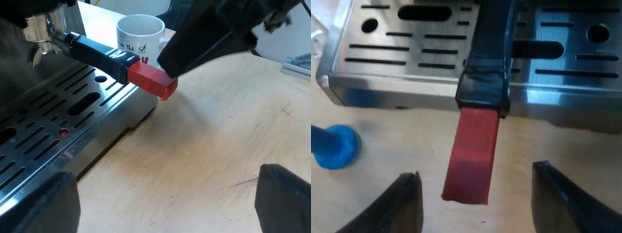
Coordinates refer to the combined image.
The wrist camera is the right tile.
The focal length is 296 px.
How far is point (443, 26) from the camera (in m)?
0.292
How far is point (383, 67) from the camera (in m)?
0.290
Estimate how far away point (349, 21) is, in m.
0.315
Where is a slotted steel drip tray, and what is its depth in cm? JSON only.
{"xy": [408, 53], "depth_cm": 29.0}
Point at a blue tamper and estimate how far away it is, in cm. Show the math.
Position in the image: (333, 145)
Edge pixels: (336, 124), (336, 169)
Apparent size = 169 - 124 = 45 px
Physical size ≈ 4.8 cm
Distance = focal length * physical size / apparent size = 296 * 4.8 / 45 = 31.6 cm
